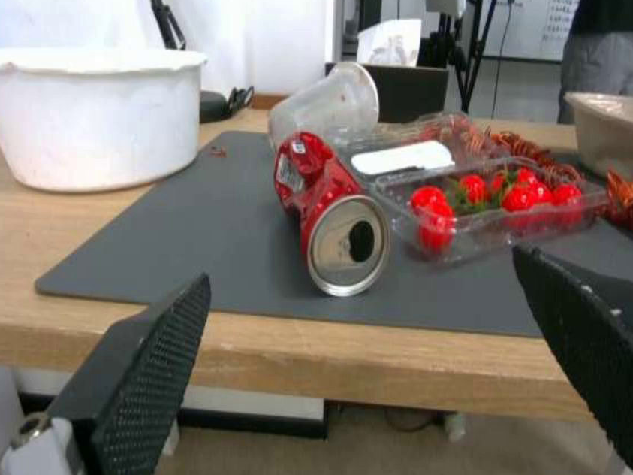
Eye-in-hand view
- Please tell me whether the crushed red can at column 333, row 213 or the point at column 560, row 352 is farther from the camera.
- The crushed red can at column 333, row 213
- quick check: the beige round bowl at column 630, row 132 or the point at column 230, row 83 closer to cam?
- The beige round bowl at column 630, row 132
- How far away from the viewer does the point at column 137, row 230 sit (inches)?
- ~12.0 inches
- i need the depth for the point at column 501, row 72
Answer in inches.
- ~105.3 inches
